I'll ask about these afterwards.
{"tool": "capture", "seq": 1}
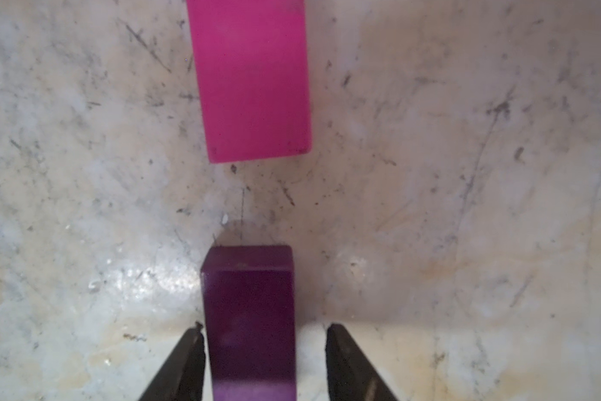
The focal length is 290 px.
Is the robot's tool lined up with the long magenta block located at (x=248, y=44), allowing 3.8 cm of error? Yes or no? no
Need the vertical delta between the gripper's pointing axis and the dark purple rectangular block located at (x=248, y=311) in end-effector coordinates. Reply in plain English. Moving 1.7 cm up aligns it.
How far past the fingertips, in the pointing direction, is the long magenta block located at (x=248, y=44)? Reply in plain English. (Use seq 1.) The long magenta block located at (x=248, y=44): 2.0 cm.
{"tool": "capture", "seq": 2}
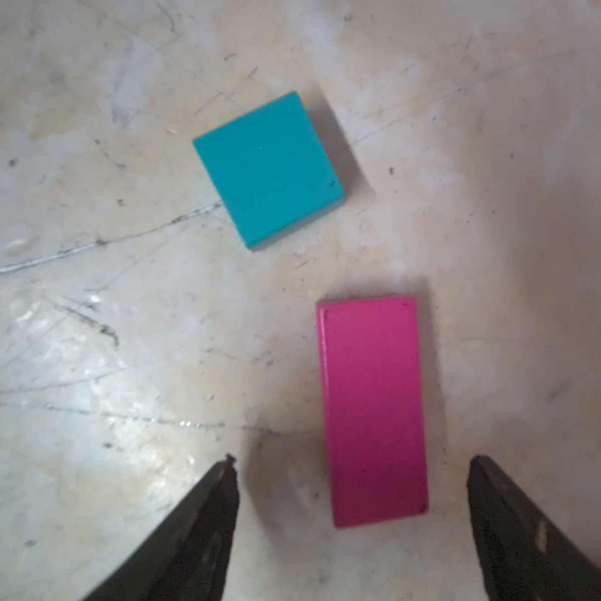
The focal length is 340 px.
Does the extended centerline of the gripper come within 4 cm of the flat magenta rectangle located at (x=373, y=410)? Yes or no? yes
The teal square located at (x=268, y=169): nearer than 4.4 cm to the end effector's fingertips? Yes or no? no
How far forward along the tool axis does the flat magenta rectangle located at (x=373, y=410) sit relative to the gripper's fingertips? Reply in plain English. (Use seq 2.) It's 1.0 cm.
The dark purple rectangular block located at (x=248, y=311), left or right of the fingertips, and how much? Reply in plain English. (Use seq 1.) 0.4 cm left or so.
